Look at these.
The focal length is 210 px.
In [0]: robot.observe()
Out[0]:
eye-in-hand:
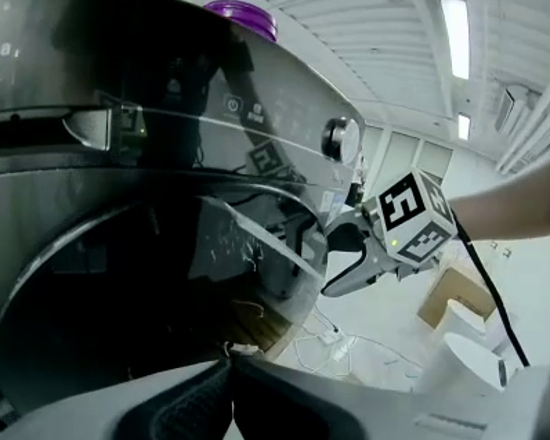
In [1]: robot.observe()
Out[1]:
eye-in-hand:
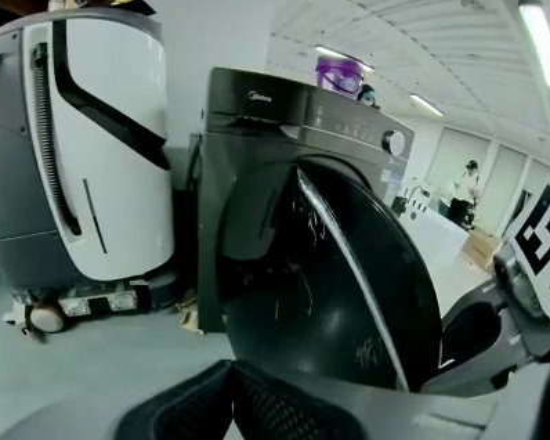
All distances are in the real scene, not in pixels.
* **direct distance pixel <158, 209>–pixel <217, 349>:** 55.0 centimetres
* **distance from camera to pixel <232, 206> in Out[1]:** 49.9 centimetres
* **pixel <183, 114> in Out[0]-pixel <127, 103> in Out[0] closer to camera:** Pixel <127, 103> in Out[0]
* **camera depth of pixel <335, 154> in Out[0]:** 30.0 centimetres
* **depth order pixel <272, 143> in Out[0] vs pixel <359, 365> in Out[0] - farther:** Pixel <359, 365> in Out[0]
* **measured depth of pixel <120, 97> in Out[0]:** 11.0 centimetres
